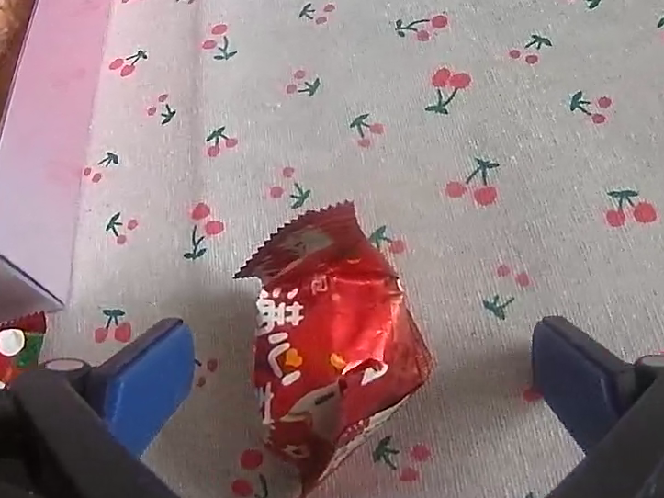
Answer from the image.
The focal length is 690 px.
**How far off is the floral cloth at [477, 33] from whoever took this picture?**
22.4 centimetres

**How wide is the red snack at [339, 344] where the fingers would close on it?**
3.8 centimetres

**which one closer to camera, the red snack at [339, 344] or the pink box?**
The red snack

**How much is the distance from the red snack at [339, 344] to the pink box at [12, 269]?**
10.5 centimetres

